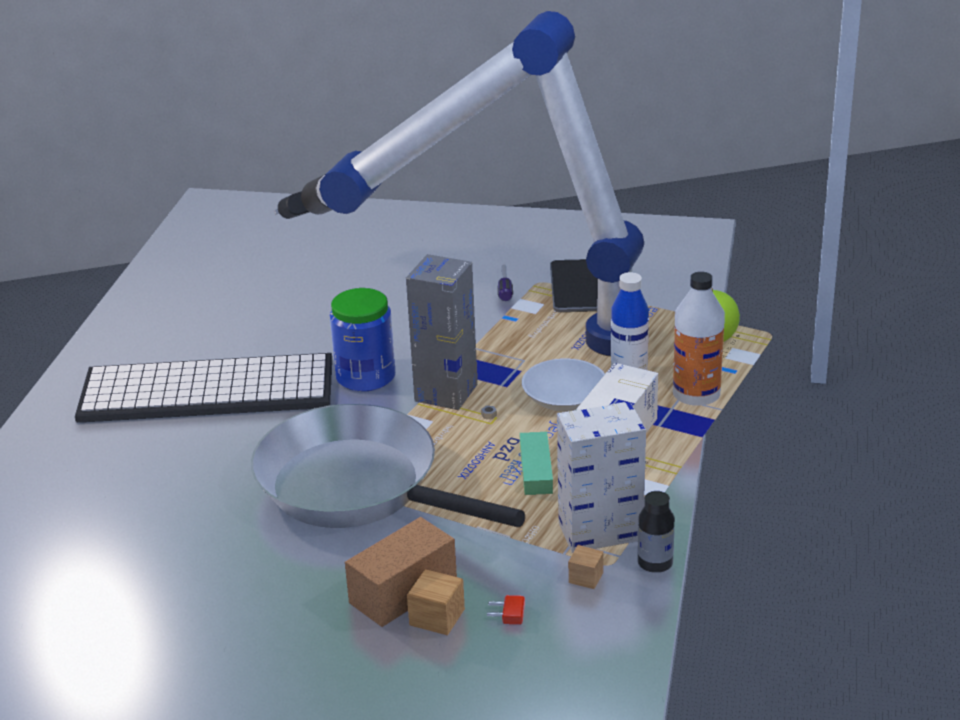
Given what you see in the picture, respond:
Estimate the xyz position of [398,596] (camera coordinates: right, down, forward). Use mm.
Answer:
(-95, 276, 1877)

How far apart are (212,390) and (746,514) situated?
151.4 cm

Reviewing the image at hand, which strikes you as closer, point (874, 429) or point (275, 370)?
point (275, 370)

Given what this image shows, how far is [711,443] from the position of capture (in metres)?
3.66

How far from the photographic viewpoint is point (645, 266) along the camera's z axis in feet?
8.48

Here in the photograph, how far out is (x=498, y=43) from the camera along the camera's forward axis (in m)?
4.43

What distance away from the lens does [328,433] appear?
86.36 inches

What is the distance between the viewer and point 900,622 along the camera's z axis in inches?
123.24

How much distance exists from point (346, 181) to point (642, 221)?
2.182ft

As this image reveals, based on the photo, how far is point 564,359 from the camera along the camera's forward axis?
230.0cm

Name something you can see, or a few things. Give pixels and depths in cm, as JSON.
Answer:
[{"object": "cube", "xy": [585, 567], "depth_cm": 191.0}, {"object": "block", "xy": [536, 463], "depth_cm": 210.3}]

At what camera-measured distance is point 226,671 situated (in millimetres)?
1825

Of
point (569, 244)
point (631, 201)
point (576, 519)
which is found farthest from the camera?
point (631, 201)

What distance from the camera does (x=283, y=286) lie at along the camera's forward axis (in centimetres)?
257.3

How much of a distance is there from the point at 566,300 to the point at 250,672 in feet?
2.92

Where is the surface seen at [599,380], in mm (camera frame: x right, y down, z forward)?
(169, 29, 2267)

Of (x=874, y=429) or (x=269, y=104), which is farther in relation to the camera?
(x=269, y=104)

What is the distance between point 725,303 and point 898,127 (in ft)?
9.17
